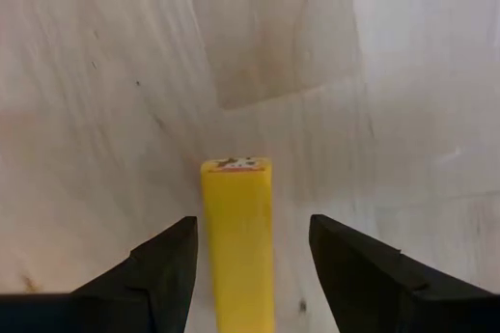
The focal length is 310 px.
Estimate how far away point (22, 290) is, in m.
0.152
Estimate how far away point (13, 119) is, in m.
0.120
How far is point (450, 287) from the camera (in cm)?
6.1
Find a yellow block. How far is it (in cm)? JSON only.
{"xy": [238, 245], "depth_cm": 11.2}
